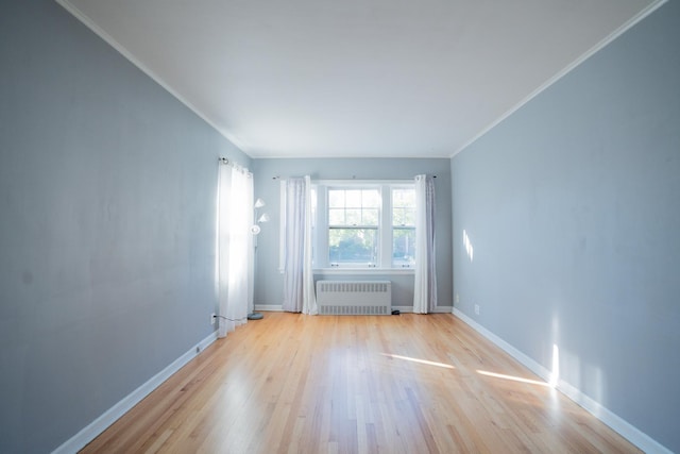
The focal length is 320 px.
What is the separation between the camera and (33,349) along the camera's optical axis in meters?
1.61

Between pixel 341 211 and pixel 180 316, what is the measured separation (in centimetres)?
308

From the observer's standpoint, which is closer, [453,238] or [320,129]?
[320,129]

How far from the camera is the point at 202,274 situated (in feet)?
11.4

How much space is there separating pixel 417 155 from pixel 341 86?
2.75 m

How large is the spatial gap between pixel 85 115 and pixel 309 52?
1.49 m

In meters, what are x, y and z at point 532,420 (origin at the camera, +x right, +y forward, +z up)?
(1.33, 2.20, -1.34)

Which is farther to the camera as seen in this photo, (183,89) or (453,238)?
(453,238)

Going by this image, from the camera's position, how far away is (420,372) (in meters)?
2.95

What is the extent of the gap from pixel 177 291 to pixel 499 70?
3388 millimetres

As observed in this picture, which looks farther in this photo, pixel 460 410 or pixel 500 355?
pixel 500 355

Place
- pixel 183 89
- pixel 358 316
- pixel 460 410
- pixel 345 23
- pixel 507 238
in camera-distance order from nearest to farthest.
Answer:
1. pixel 345 23
2. pixel 460 410
3. pixel 183 89
4. pixel 507 238
5. pixel 358 316

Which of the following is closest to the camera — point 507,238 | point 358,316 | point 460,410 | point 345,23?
point 345,23

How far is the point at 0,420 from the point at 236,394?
1.37 metres

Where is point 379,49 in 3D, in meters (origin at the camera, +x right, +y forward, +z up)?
(0.28, 2.22, 1.24)

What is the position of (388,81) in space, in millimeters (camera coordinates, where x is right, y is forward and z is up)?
(406, 2678, 1224)

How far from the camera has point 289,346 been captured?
363 cm

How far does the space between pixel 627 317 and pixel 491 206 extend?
79.6 inches

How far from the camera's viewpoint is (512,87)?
2.83 metres

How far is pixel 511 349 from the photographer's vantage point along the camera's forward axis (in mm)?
3361

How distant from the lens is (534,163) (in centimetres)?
297

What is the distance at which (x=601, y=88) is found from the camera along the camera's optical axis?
7.24 ft

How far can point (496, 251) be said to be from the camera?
3730 mm
